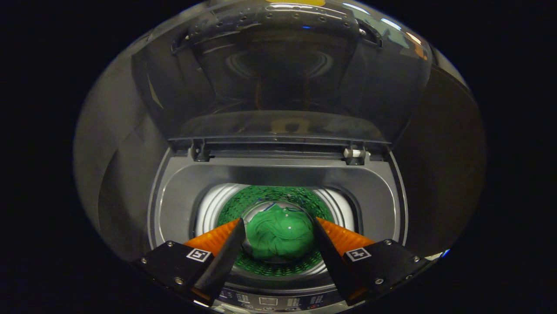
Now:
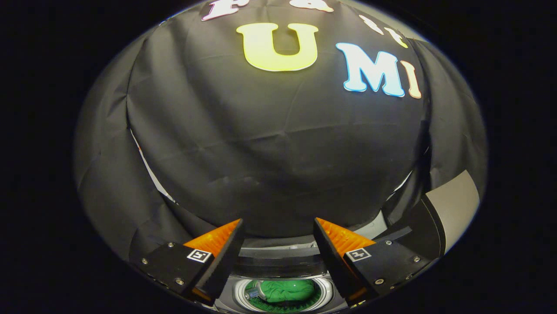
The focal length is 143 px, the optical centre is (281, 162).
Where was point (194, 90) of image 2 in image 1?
out of view
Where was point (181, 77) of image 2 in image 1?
out of view
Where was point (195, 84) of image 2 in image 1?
out of view
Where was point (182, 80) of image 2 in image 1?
out of view
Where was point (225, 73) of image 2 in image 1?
out of view
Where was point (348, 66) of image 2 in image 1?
out of view
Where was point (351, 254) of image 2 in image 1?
on the gripper
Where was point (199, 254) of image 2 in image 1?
on the gripper
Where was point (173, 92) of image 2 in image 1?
out of view
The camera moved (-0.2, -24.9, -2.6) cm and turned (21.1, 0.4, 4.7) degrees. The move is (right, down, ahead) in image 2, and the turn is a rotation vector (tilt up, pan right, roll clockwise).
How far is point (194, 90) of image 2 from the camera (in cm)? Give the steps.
In image 1: out of view, so can't triangulate
Depth by eye ~ 35.5 cm
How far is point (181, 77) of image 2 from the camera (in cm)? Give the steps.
In image 1: out of view, so can't triangulate
Depth by eye ~ 30.5 cm
